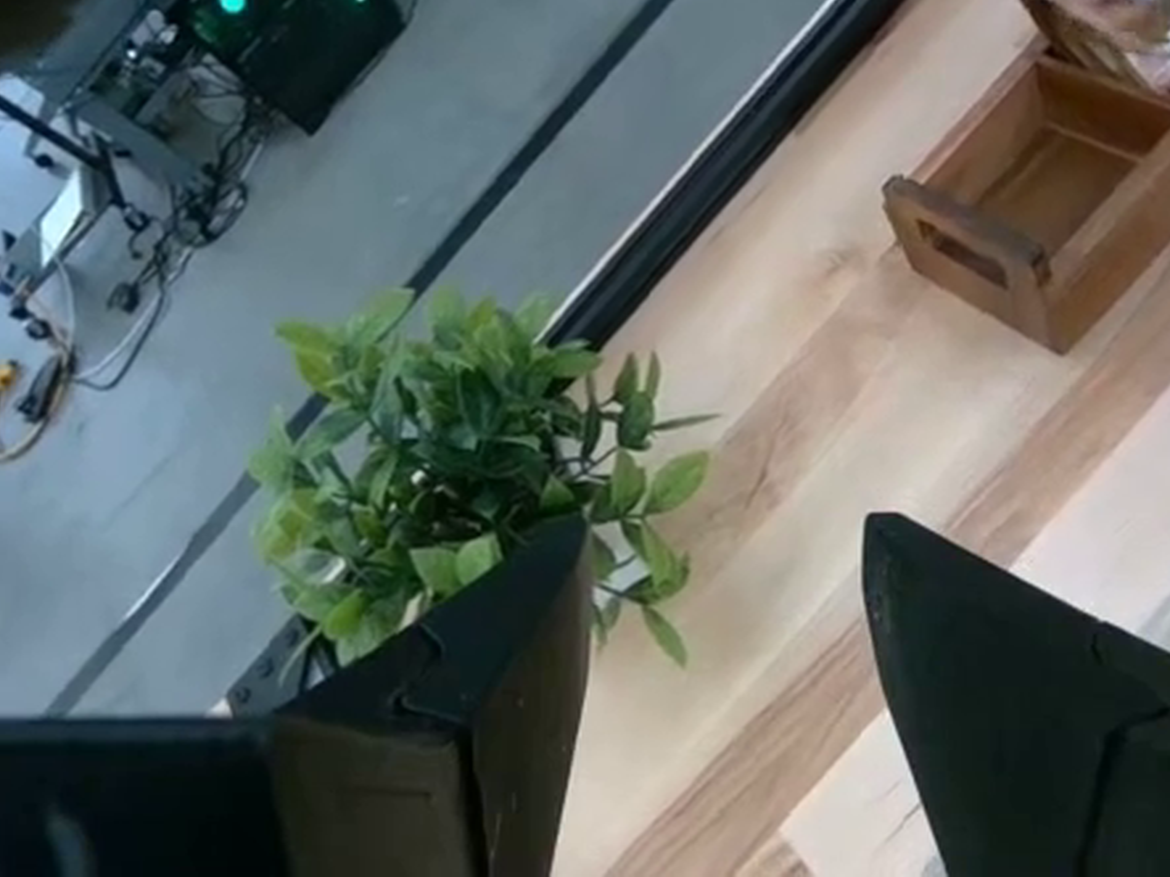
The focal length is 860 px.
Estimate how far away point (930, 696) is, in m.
0.086
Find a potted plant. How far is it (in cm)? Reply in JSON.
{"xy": [452, 453], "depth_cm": 30.0}
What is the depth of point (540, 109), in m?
2.093
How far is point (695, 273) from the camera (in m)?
0.441
